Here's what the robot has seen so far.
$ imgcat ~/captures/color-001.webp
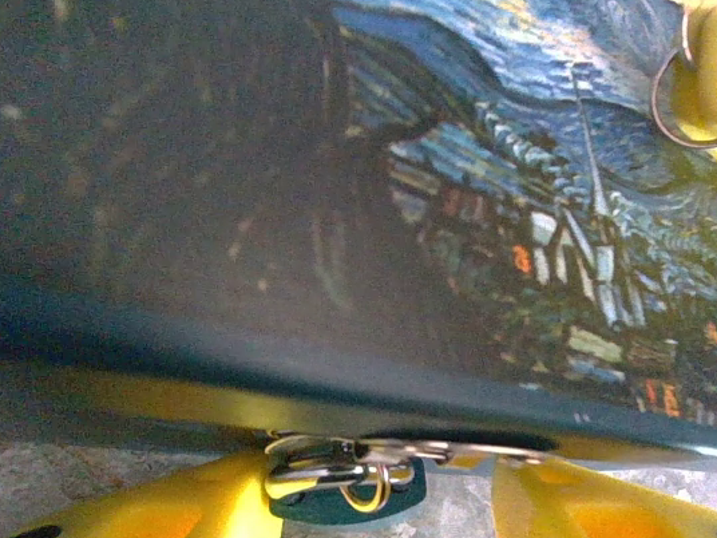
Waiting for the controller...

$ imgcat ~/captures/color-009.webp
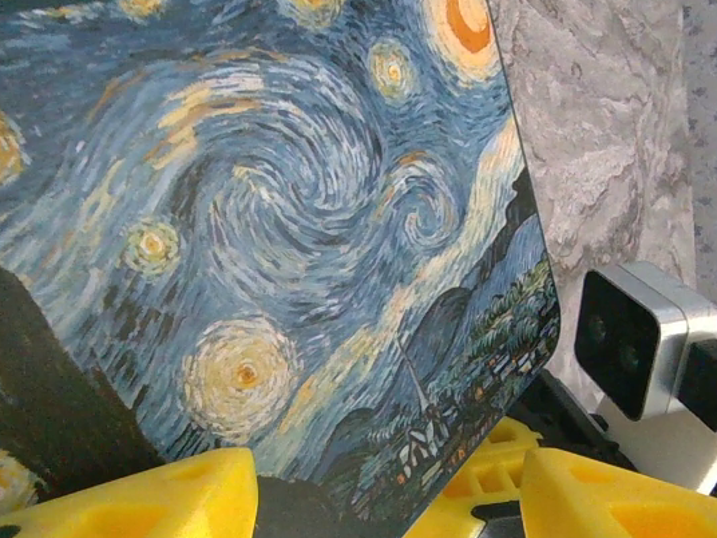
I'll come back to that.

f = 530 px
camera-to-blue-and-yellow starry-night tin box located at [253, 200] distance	3.6 in
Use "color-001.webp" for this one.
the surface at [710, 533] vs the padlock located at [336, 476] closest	the surface at [710, 533]
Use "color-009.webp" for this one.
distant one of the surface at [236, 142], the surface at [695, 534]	the surface at [236, 142]
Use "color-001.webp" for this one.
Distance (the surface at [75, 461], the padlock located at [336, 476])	1.7 in
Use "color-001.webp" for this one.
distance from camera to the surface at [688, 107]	3.2 in
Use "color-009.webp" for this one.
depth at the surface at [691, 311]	5.2 in
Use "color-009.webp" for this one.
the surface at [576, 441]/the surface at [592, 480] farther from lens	the surface at [576, 441]
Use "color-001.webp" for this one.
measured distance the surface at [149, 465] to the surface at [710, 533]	3.4 in
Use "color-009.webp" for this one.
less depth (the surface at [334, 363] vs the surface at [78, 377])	the surface at [78, 377]
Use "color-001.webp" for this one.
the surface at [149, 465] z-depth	3.7 in
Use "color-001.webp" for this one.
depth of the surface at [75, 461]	3.4 in
